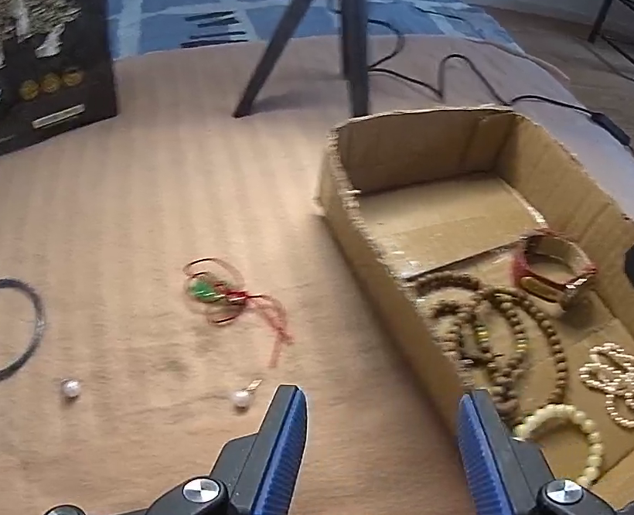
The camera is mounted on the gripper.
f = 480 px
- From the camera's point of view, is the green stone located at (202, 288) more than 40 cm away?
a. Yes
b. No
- b
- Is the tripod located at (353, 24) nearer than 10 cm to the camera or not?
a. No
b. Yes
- a
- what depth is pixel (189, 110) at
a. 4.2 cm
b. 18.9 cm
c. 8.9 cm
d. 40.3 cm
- d
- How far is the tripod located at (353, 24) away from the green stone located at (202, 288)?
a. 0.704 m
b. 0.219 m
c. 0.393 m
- b
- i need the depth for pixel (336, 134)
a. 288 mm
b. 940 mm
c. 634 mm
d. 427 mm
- a
